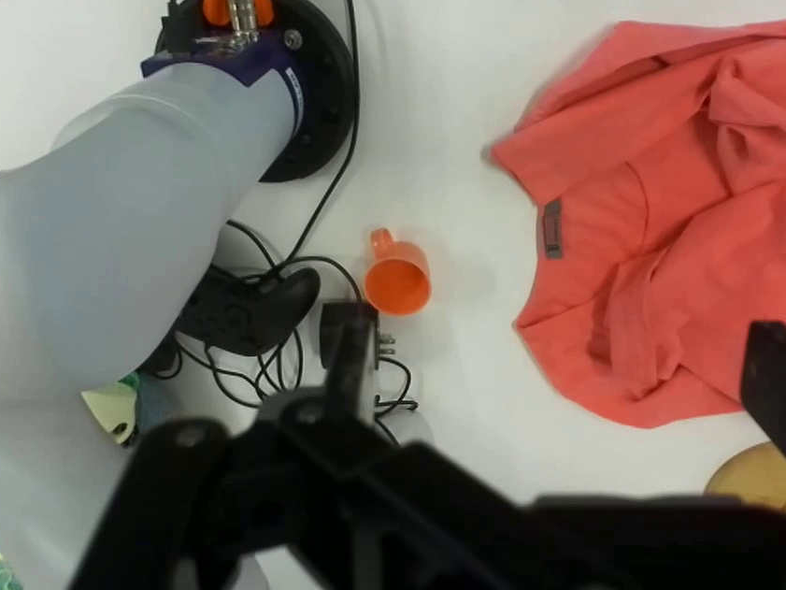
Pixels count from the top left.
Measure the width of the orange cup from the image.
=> About 52 mm.
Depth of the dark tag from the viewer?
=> About 578 mm.
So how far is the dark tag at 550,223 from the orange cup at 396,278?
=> About 141 mm.
